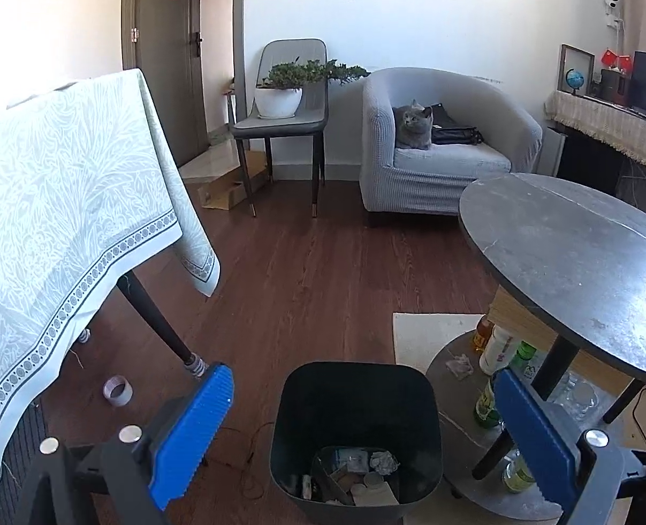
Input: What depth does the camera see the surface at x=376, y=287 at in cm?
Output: 106.8
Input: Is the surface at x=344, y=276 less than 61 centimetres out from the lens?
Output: No
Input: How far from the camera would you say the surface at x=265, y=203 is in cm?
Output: 165.8
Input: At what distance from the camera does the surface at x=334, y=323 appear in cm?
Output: 94.4
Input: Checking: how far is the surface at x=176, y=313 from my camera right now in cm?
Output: 100.5
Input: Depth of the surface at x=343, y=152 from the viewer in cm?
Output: 177.3
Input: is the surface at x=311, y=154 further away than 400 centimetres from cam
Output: No
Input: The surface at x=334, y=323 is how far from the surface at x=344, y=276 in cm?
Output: 22.6
